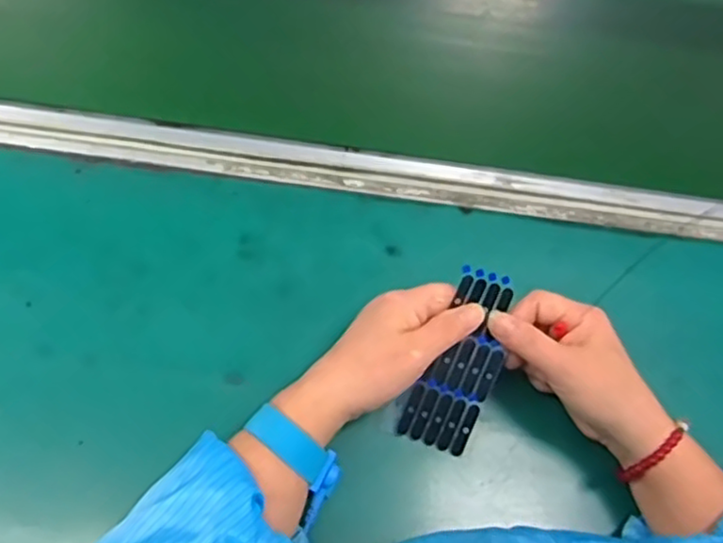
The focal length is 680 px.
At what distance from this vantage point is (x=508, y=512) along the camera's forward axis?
452mm

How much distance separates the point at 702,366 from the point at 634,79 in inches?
13.68

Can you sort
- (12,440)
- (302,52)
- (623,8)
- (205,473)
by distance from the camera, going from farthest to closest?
1. (623,8)
2. (302,52)
3. (12,440)
4. (205,473)

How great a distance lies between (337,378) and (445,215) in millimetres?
186

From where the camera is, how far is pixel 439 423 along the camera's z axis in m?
0.454

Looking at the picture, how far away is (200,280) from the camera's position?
0.481 m

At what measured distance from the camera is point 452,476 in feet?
1.492

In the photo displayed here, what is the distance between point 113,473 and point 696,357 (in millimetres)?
423

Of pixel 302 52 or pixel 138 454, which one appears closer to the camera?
pixel 138 454

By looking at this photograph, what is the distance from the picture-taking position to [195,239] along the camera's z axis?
49.5 cm

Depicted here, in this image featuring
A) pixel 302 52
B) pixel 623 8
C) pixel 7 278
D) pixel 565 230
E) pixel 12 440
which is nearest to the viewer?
pixel 12 440

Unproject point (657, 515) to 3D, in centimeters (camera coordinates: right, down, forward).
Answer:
(18.2, 15.0, 42.2)

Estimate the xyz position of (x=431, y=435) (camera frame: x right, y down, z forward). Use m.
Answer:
(0.047, 0.110, 0.456)

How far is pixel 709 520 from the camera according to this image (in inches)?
15.81

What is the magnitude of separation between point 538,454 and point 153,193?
0.335 m

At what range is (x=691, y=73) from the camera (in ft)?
2.279

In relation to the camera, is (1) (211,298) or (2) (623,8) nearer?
(1) (211,298)

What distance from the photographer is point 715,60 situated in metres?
0.678

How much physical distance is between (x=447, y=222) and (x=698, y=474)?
9.42 inches

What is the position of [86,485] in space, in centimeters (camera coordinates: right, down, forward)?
(-17.2, 13.3, 41.7)

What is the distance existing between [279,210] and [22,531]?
0.271 m

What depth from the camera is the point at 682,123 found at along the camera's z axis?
73.3 cm

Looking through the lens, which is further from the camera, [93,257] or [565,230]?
[565,230]
